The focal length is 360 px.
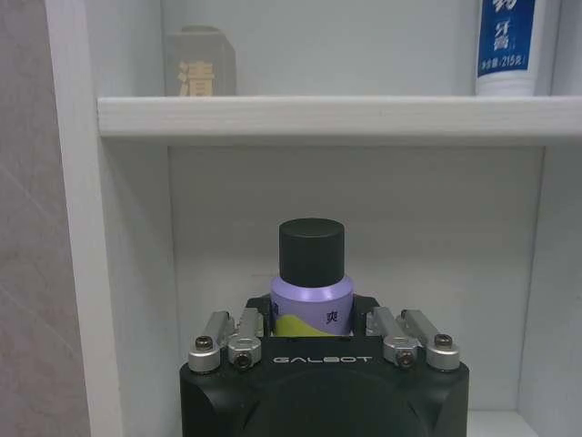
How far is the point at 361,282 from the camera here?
0.268 meters

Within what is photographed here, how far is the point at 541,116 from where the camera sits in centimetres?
15.8

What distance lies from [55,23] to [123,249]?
102 mm

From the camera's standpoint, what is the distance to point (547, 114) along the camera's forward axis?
0.158 m

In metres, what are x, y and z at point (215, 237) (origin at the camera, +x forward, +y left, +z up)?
(0.263, 0.058, -0.010)

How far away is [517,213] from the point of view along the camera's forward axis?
260mm

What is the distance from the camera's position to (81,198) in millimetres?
158

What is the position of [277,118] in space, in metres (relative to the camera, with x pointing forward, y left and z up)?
(0.159, 0.007, 0.047)

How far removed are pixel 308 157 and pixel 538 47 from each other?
15.4 centimetres

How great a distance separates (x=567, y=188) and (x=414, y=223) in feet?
0.320

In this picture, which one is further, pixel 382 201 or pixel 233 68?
pixel 382 201

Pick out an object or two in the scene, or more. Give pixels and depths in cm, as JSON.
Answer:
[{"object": "small pale translucent container", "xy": [201, 62], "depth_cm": 18.9}]

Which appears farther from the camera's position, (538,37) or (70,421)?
(70,421)

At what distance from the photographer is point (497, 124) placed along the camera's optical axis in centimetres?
15.9

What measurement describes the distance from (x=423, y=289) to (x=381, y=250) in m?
0.045

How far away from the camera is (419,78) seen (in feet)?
0.802

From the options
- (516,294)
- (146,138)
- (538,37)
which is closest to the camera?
(146,138)

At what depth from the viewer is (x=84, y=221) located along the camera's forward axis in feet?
0.524
